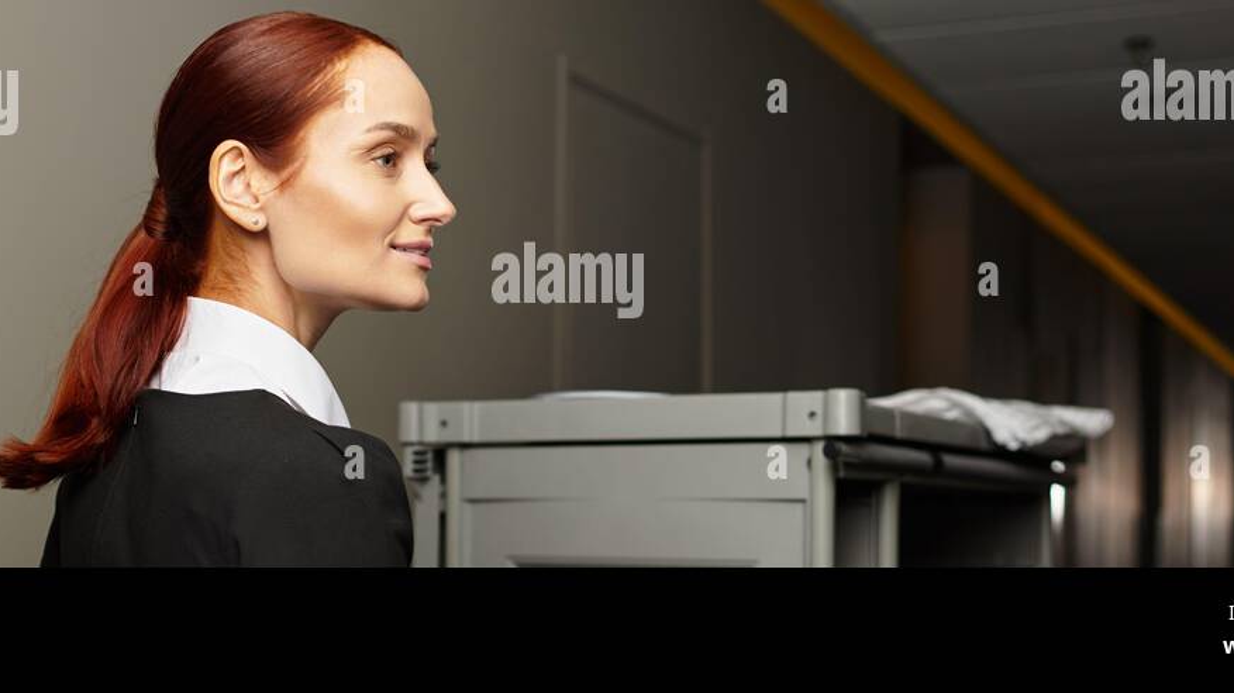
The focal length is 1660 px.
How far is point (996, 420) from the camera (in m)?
2.436
